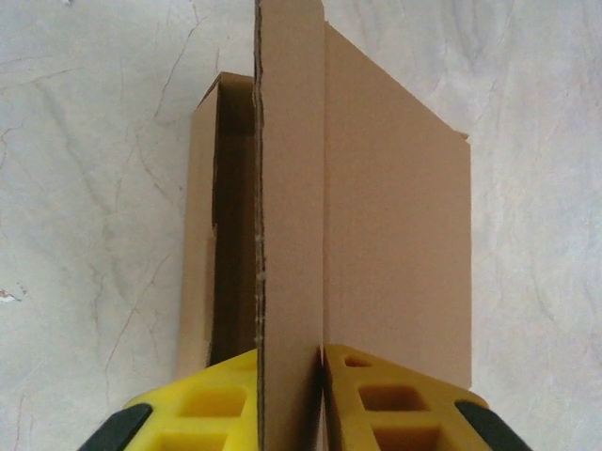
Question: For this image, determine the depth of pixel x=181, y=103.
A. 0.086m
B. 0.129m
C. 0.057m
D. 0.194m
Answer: D

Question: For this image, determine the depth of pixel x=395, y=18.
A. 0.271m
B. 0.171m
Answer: A

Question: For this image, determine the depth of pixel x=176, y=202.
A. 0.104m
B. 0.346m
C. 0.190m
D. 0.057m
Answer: C

